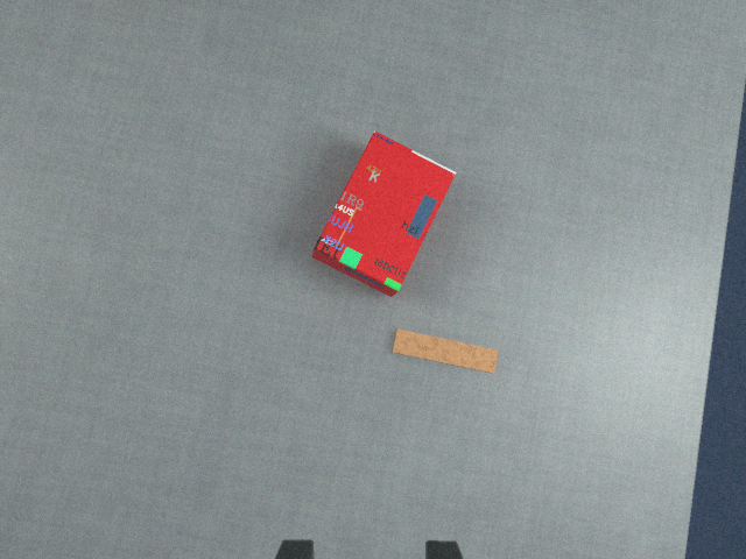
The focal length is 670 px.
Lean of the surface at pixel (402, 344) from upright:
90°
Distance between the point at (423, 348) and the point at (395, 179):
105 mm
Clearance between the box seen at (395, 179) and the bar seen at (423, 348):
20 mm
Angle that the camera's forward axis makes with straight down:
10°
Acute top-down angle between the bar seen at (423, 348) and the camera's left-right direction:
11°
